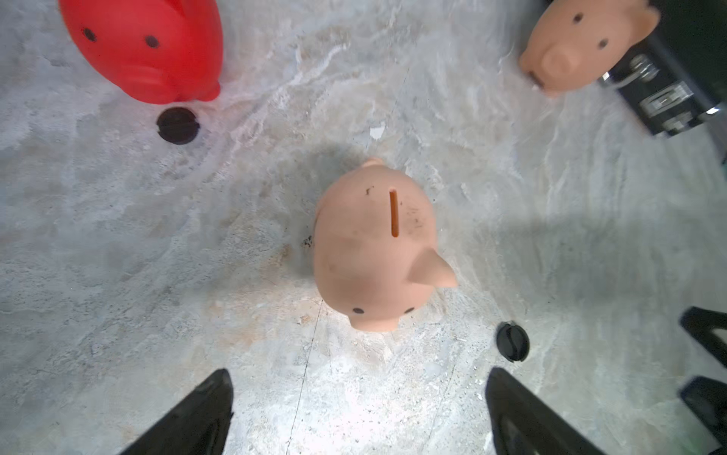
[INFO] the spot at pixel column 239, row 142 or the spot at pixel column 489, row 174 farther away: The spot at pixel column 489, row 174.
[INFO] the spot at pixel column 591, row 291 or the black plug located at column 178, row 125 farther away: The spot at pixel column 591, row 291.
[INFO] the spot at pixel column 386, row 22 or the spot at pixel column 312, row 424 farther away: The spot at pixel column 386, row 22.
